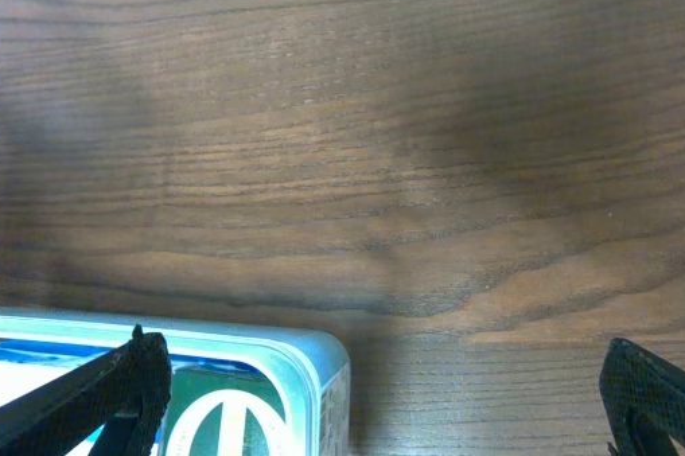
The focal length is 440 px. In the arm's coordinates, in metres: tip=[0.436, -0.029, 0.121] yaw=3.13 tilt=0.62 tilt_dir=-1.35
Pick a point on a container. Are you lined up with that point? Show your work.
Container: pixel (232, 393)
Going straight down, the gripper lands at: (428, 324)
Offset right in the image ≈ -0.076 m
Offset up in the image ≈ -0.024 m
Image right, in the arm's axes = (cos(yaw), sin(yaw)) = (cos(3.13), sin(3.13)) = (-1.000, 0.012)
Image up, in the arm's axes = (-sin(yaw), cos(yaw)) = (-0.012, -1.000)
Move = offset right × image right + offset up × image up = -0.076 × (-1.000, 0.012) + (-0.024) × (-0.012, -1.000) = (0.076, 0.023) m
Target = tip + move = (0.436, -0.029) + (0.076, 0.023) = (0.512, -0.006) m
Distance to move = √(0.076² + 0.023²) = 0.079 m
Lined up (within 0.02 m)? 0.079 ≥ 0.02, so no
